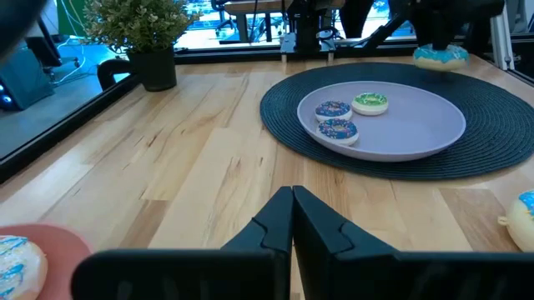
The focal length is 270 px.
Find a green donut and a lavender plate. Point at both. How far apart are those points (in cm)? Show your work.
Green donut: at (371, 99), depth ≈ 38.2 cm
Lavender plate: at (405, 134), depth ≈ 33.5 cm
Difference across the image ≈ 5.8 cm
Depth difference = 38.2 - 33.5 = 4.7 cm
Total distance = √(difference across the image² + depth difference²) = √(5.8² + 4.7²) = 7.5 cm
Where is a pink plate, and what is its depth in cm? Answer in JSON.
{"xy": [65, 248], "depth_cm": 20.8}
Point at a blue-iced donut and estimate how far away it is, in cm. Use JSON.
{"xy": [449, 59], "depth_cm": 43.0}
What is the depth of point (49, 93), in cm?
289.8
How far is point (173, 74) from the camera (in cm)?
53.8
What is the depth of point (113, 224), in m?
0.253
